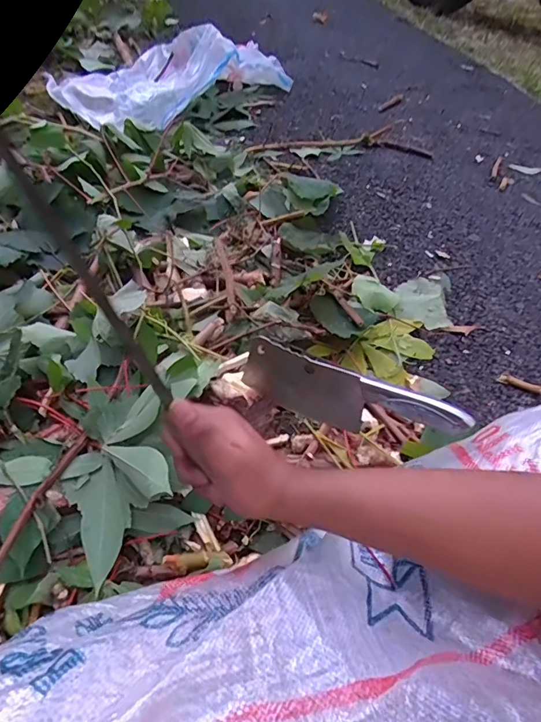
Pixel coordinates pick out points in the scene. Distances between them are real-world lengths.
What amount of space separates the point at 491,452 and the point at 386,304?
0.474 metres

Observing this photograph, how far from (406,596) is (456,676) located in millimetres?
85

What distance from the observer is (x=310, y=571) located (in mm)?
391

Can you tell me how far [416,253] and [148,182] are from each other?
0.660 meters

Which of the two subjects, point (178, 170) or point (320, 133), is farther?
point (320, 133)

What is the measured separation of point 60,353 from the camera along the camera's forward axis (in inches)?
26.11

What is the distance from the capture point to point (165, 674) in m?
0.281

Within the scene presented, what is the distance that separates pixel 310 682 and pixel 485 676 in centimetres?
13.7

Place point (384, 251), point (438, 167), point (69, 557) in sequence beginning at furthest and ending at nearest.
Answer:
point (438, 167) → point (384, 251) → point (69, 557)

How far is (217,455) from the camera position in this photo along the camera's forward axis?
374 millimetres

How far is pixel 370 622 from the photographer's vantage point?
1.242 ft

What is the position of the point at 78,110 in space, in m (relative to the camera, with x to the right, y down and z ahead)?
(-0.577, -0.752, 1.373)

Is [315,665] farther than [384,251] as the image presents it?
No

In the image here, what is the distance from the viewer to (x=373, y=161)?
4.297 feet

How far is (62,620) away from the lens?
0.365m

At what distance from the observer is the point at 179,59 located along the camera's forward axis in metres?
1.613

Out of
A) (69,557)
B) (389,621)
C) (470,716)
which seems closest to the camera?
(470,716)

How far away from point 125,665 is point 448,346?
732 millimetres

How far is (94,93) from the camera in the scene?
1436 millimetres

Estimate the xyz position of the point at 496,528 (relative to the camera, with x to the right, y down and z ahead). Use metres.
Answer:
(0.168, 0.124, 0.339)

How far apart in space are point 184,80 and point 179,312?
1.016 metres

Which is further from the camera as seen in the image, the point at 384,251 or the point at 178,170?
the point at 178,170

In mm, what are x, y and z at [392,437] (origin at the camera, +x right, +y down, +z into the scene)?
(191, 119, 715)
